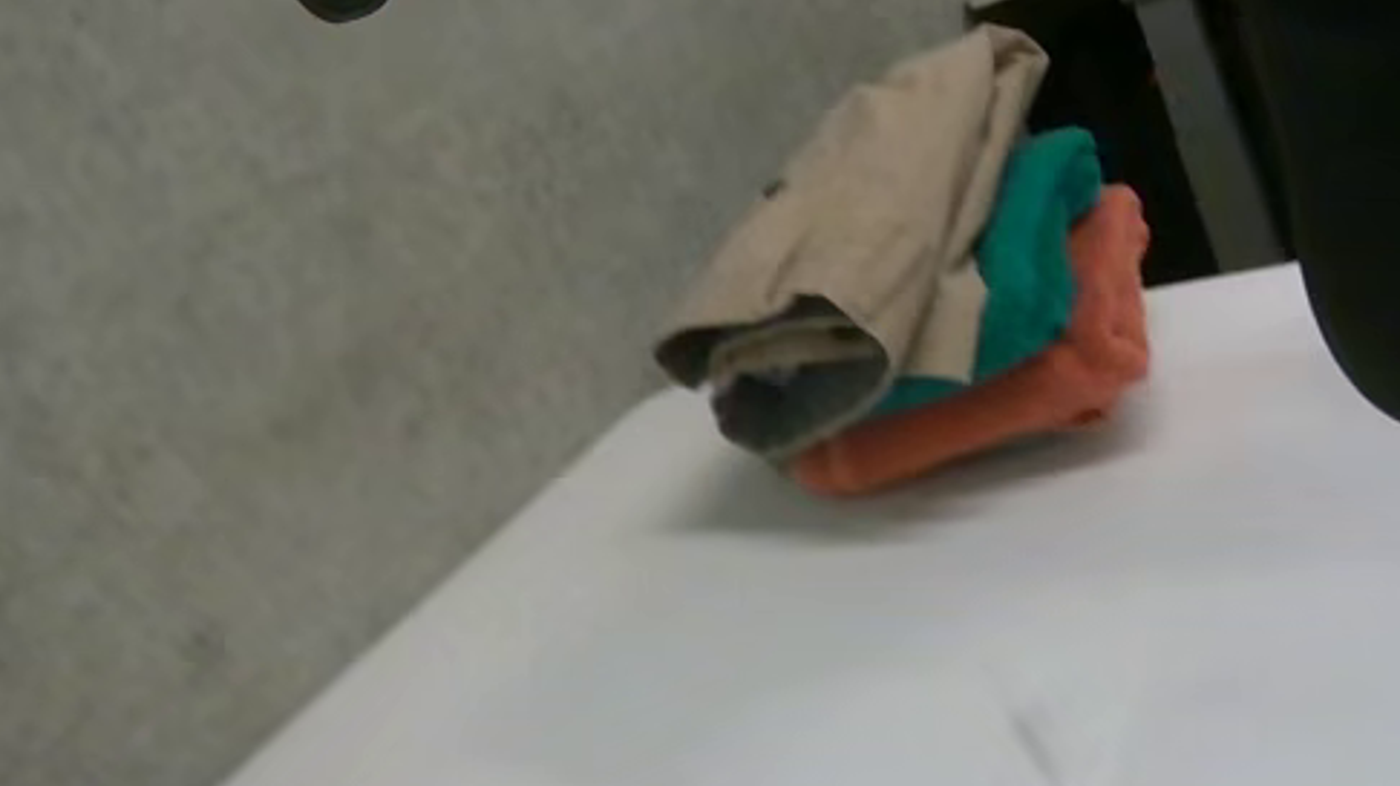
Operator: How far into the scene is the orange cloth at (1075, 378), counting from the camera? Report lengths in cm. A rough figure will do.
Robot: 56 cm
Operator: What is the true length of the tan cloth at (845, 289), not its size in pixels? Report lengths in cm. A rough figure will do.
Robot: 27 cm
